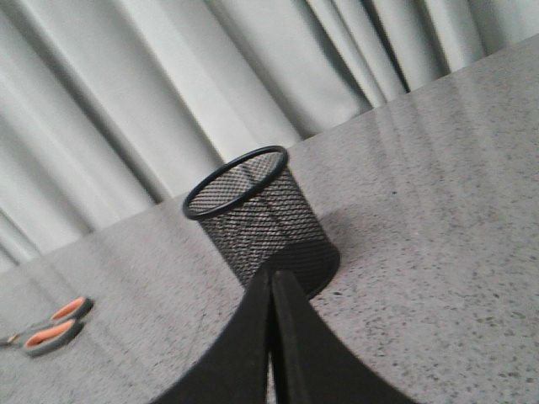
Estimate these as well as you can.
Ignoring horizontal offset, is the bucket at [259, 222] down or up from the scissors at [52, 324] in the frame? up
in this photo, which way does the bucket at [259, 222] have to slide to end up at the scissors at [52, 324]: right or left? left
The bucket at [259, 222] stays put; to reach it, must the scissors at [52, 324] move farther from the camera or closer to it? closer
